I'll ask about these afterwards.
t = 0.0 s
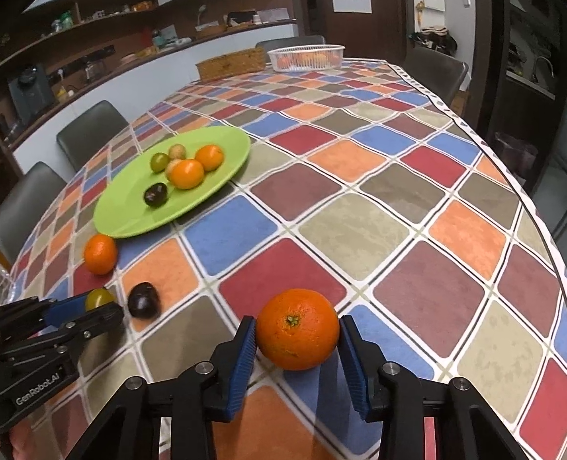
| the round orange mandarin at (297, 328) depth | 0.098 meters |
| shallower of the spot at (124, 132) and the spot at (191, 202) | The spot at (191, 202) |
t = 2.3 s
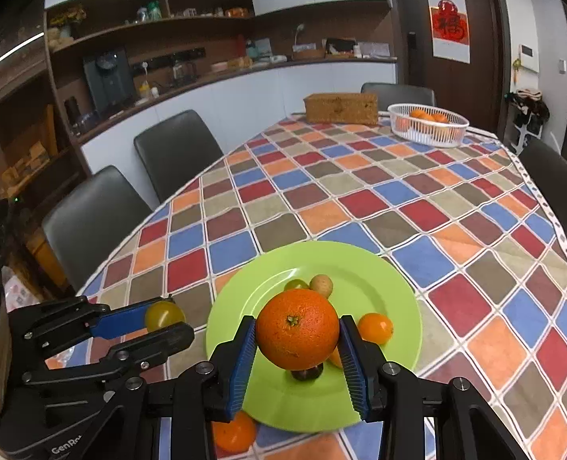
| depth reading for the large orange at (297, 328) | 0.100 meters |
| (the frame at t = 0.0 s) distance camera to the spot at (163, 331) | 0.152 meters |
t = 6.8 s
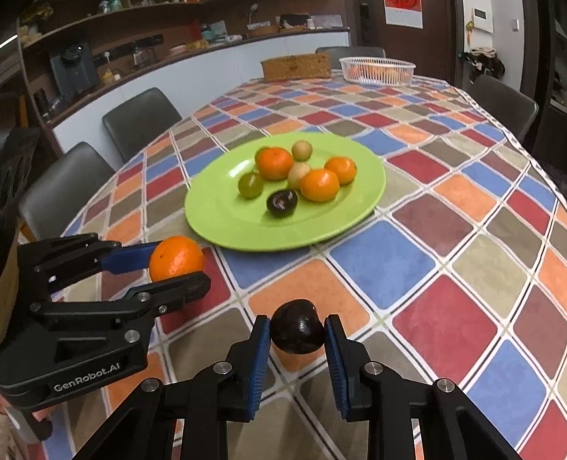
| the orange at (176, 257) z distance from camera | 0.139 meters |
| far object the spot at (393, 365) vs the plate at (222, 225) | The plate at (222, 225) |
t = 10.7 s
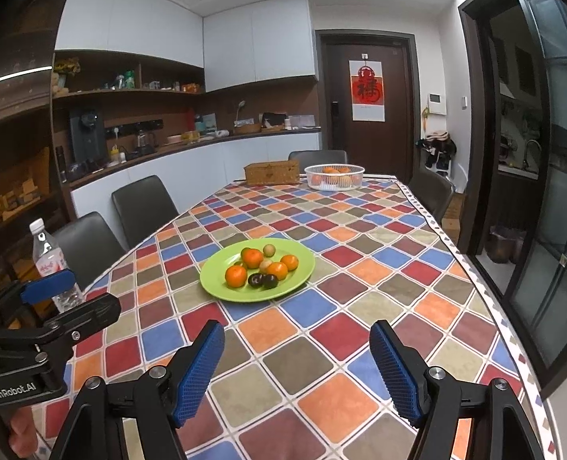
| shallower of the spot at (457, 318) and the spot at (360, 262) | The spot at (457, 318) |
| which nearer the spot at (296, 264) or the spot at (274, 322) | The spot at (274, 322) |
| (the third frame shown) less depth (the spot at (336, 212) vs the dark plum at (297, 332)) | The dark plum at (297, 332) |
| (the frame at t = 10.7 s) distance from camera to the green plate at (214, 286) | 0.421 meters |
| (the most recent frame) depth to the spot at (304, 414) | 0.206 meters |
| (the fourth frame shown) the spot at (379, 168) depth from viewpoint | 2.443 meters |
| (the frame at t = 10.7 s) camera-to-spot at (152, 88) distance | 1.583 meters |
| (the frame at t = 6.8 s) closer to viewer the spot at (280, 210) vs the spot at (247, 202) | The spot at (280, 210) |
